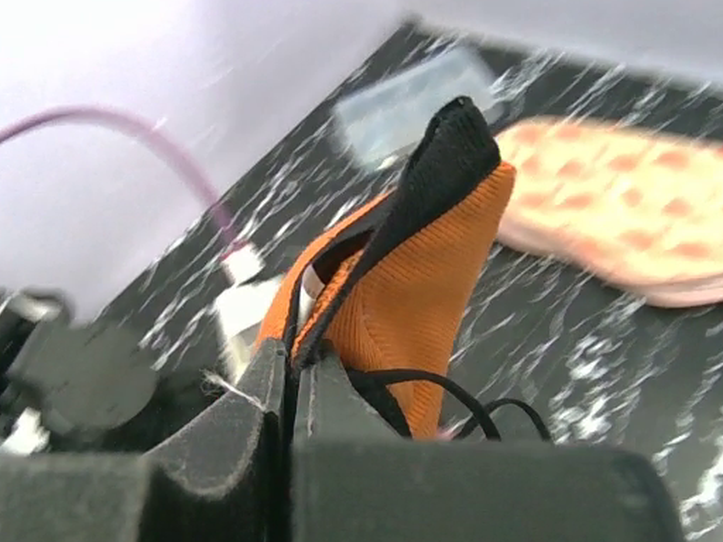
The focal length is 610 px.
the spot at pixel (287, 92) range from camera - 94.6 centimetres
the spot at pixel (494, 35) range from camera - 92.2 centimetres
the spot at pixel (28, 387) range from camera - 30.0 centimetres
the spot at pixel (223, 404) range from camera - 9.7 centimetres
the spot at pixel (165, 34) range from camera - 77.5 centimetres
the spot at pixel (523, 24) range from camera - 88.5 centimetres
